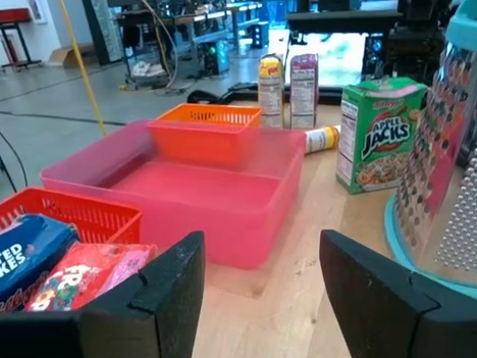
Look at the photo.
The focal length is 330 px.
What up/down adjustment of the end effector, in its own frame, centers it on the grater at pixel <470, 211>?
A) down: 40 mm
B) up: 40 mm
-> A)
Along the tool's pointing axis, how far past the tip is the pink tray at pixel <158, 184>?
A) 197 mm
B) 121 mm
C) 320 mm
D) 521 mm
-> C)
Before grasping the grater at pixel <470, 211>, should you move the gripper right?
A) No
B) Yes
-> B)
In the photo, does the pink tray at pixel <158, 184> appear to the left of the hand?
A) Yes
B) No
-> A)
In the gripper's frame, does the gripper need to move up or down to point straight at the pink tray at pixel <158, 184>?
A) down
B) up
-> A)
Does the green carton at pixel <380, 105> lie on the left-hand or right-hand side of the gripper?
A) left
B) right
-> B)
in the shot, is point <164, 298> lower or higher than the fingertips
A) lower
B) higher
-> A)
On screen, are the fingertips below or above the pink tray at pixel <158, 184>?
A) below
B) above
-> A)
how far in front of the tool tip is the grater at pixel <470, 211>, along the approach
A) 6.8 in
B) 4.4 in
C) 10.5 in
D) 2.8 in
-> B)
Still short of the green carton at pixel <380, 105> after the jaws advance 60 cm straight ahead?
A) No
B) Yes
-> A)
